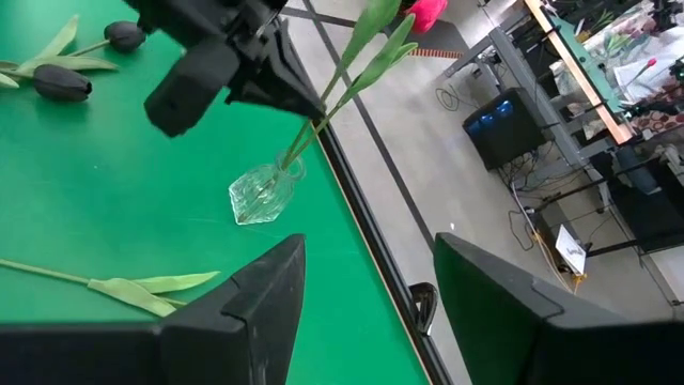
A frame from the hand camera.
**Question:** Does the left side of the frame lie nearer to the pale green leaf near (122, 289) than the right side does?
**Answer:** yes

**Question:** If the pale green leaf is the target, is a leftward correction in the camera view the wrong move?
**Answer:** no

